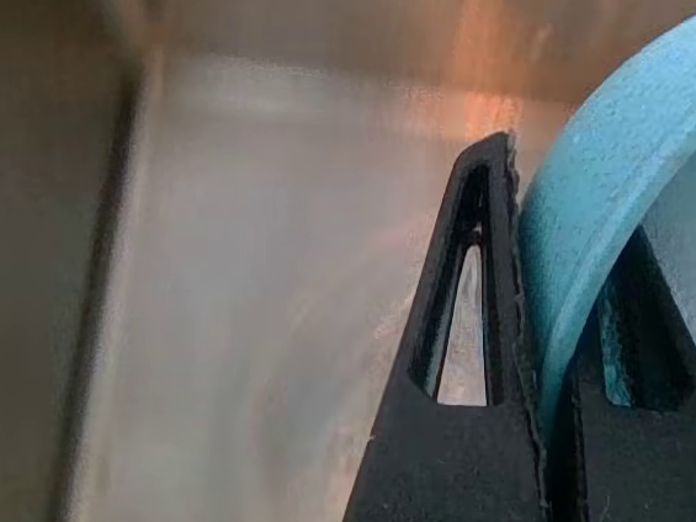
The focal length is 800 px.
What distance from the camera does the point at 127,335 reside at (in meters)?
0.429

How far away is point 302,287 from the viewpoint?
1.439ft

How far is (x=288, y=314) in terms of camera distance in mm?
436

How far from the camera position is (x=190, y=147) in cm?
44.6

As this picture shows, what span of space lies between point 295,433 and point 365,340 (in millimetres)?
60

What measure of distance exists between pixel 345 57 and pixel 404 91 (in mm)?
44

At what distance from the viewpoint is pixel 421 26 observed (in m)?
0.377

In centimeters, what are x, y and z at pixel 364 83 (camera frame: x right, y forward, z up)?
(1.0, 43.9, 9.9)

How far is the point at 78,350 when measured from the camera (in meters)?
0.412

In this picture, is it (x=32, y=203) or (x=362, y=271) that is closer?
(x=32, y=203)

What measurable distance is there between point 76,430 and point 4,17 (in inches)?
8.57

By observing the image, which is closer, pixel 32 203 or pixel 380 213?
pixel 32 203

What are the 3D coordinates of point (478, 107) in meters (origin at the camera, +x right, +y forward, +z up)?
(0.075, 0.446, 0.088)

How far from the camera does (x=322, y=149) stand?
449 mm

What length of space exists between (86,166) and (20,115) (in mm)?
86

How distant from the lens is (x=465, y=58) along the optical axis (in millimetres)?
400

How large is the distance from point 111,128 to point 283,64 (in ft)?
0.308

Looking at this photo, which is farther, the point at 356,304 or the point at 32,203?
the point at 356,304

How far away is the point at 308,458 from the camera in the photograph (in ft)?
1.377

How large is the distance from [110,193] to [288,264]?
9.8 centimetres

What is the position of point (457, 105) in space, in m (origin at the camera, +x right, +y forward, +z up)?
(0.063, 0.445, 0.089)
